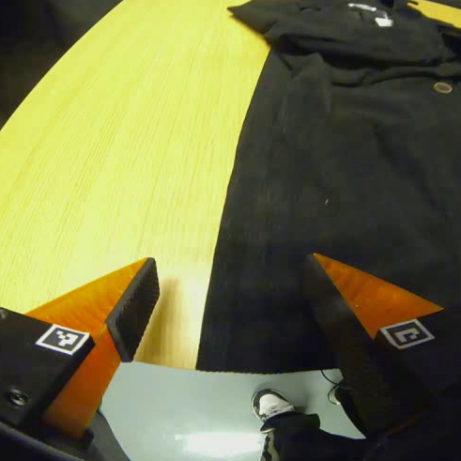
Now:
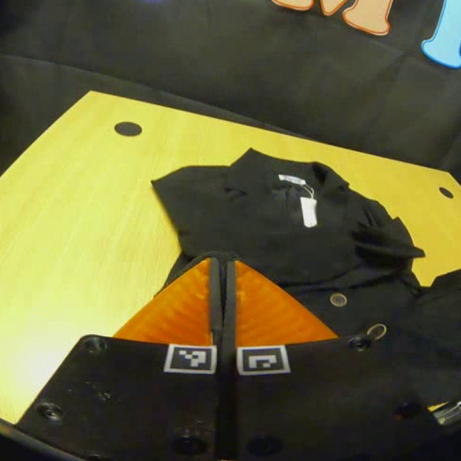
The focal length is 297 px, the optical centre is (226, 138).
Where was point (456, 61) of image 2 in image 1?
out of view
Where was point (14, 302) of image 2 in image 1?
[104, 108]
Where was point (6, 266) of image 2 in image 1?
[96, 85]
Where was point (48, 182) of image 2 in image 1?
[131, 30]
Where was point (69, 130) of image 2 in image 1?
[140, 3]
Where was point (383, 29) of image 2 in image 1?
out of view
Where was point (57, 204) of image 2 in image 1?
[143, 39]
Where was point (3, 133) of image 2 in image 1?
hidden
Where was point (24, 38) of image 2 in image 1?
out of view
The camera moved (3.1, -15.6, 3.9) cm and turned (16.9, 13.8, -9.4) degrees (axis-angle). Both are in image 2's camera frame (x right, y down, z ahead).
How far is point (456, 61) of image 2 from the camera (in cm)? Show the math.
In image 1: out of view, so can't triangulate
Estimated depth ≈ 64.7 cm
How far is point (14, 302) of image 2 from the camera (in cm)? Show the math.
In image 1: (104, 108)
Lens distortion: too large to triangulate
Estimated depth ≈ 18.0 cm
